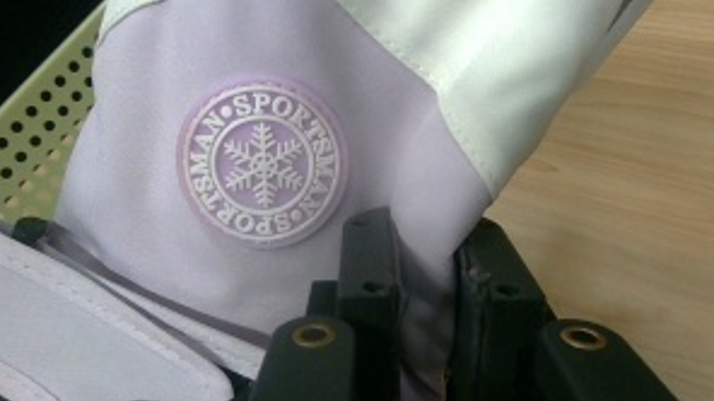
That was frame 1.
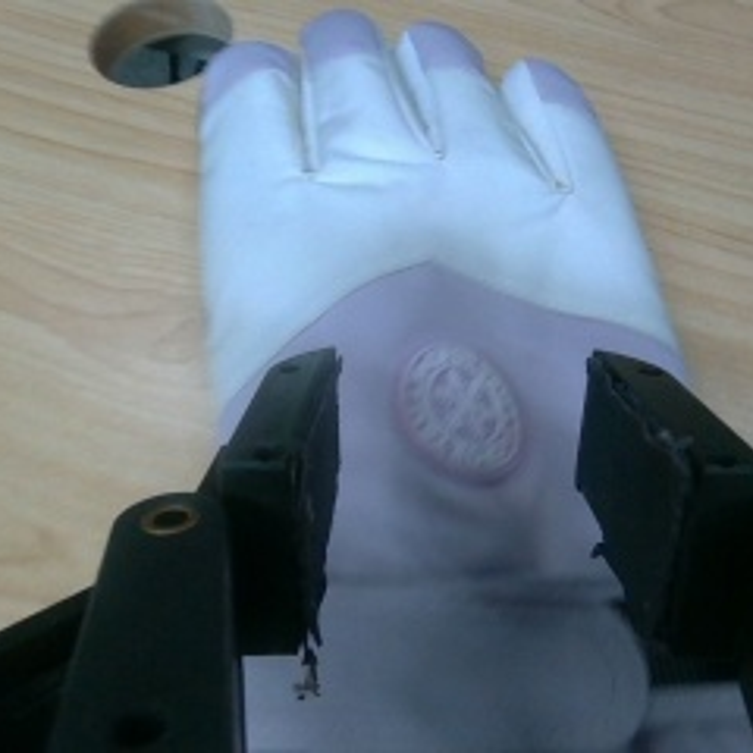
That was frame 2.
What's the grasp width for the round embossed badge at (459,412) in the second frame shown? Probably around 2.0 cm.
